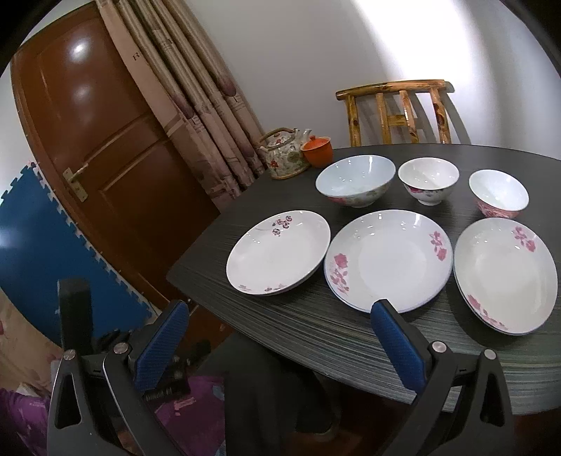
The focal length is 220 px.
Tell me the distance from the camera to pixel x=221, y=110. Use centimetres.
Somewhere near 88.2 cm.
What depth does the camera see pixel x=370, y=370 at? Use centimetres.
Maybe 17.9 cm.
What distance is pixel x=422, y=339 from the camera at? Use centimetres.
6.6 cm.
How far off is pixel x=148, y=309 from whoever took this picture? Use centimetres.
I'd estimate 92.2 cm.
Does pixel x=224, y=139 lie farther from the camera than pixel x=397, y=124?
Yep.
Find the distance between pixel x=407, y=260 and the camera. Use centimetres.
I'd estimate 24.9 cm.
how far away is pixel x=370, y=370 from pixel x=221, y=110
Use centimetres.
It's about 109.3 cm.
